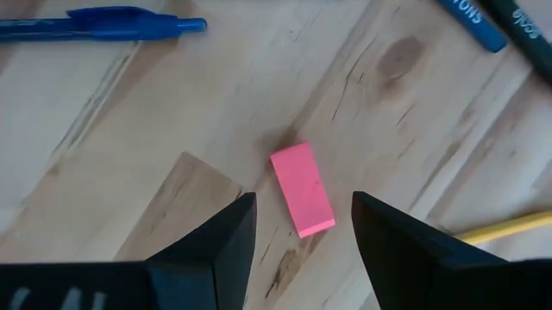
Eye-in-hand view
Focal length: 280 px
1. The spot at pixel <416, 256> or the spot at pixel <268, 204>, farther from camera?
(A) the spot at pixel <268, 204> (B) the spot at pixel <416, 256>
(A) the spot at pixel <268, 204>
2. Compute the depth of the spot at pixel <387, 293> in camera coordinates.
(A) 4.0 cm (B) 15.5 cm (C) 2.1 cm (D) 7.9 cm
(D) 7.9 cm
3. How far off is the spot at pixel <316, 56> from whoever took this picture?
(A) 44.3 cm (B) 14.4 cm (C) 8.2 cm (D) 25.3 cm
(B) 14.4 cm
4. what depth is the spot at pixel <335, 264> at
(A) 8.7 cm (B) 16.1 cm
(B) 16.1 cm
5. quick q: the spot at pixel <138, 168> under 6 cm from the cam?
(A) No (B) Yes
(A) No
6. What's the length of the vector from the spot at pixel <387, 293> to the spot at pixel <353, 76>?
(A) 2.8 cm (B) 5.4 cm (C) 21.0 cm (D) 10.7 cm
(D) 10.7 cm
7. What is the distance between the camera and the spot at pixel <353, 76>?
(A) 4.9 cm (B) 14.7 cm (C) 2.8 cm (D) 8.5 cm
(B) 14.7 cm
